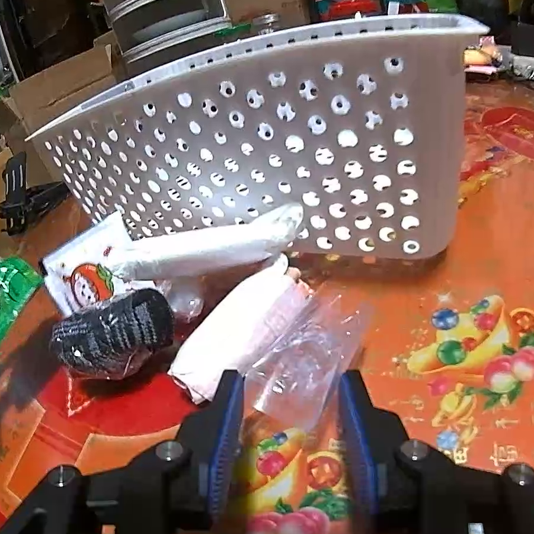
Query: If you cut out the white soft packet at x=269, y=299 and the green packet at x=9, y=283 and pasted them in a row reversing their left-to-right order, which would be leftmost, the green packet at x=9, y=283 or the white soft packet at x=269, y=299?
Result: The white soft packet.
Query: If the white soft packet at x=269, y=299 shifted slightly left in the frame, would the horizontal distance between the white soft packet at x=269, y=299 and the green packet at x=9, y=283 shrink?
Result: Yes.
